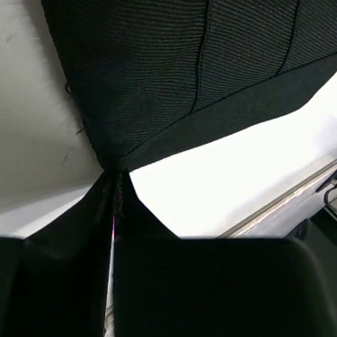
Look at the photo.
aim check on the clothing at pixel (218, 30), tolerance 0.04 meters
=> no
